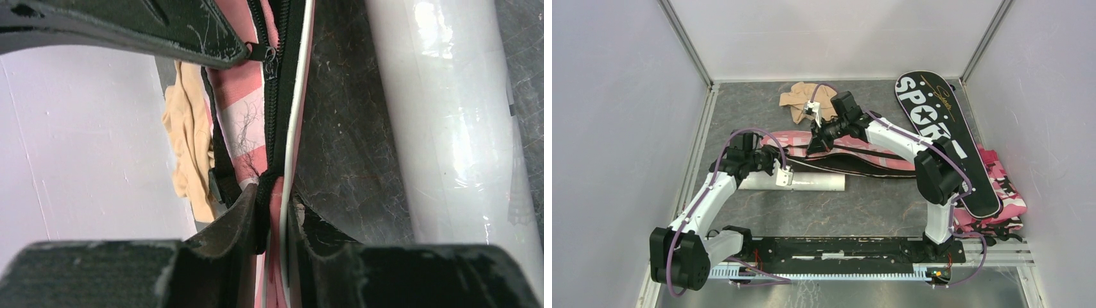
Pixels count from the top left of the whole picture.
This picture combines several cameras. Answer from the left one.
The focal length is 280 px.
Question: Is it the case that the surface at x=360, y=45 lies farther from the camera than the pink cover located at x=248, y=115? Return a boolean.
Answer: true

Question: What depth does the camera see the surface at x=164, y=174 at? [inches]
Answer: Approximately 23.2 in.

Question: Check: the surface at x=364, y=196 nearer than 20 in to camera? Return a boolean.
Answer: true

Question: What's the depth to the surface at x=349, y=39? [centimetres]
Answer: 24.7 cm, roughly.

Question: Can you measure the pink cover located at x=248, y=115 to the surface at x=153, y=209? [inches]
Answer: Best guess: 19.8 in.

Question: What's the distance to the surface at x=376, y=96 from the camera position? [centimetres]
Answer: Depth: 23.9 cm.

